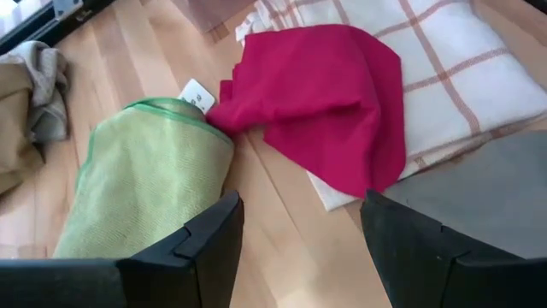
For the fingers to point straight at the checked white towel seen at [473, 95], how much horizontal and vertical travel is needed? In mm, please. 145mm to the right; 28mm up
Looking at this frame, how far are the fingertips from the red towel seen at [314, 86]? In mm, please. ~117mm
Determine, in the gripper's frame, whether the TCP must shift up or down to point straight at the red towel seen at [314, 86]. up
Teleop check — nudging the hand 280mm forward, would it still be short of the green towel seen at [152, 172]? no
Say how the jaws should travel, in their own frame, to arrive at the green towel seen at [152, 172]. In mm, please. 125mm to the left; 45mm down; 138mm forward
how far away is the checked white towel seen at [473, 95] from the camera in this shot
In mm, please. ~214mm
